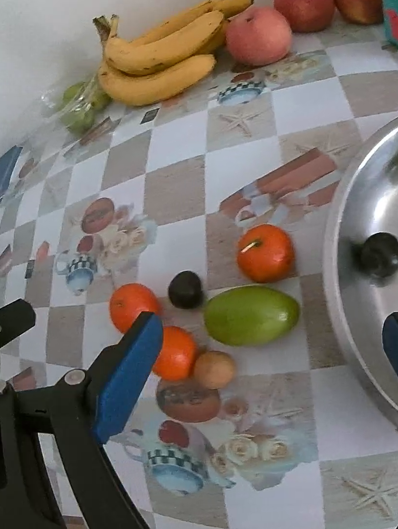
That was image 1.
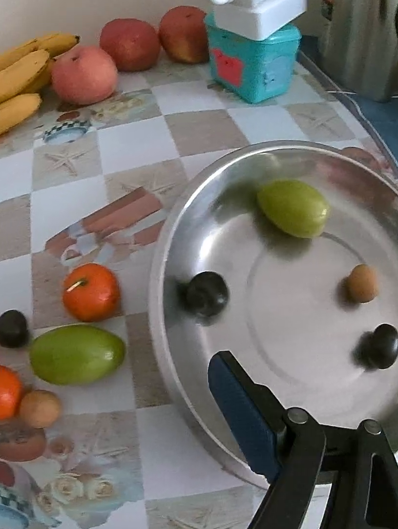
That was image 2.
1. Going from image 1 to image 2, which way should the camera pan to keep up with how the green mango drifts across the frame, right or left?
left
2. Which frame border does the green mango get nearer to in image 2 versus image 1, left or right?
left
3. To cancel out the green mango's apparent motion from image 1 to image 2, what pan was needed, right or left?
left
